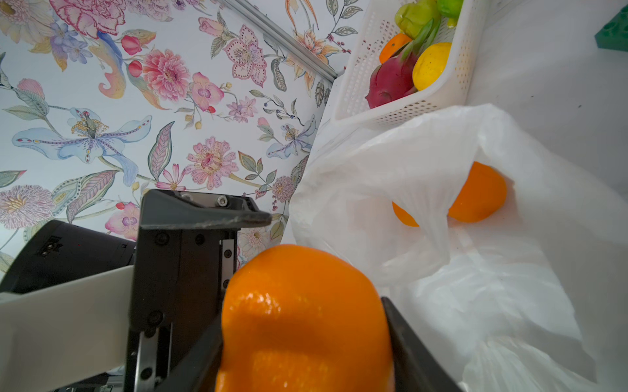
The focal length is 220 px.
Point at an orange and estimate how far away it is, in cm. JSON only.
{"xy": [306, 336], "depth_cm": 6.9}
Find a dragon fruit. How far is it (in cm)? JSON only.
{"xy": [391, 85], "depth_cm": 40.6}
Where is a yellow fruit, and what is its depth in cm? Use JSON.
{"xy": [430, 64], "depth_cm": 33.7}
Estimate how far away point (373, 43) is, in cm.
52.8
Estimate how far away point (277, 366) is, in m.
0.068
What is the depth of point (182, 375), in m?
0.065
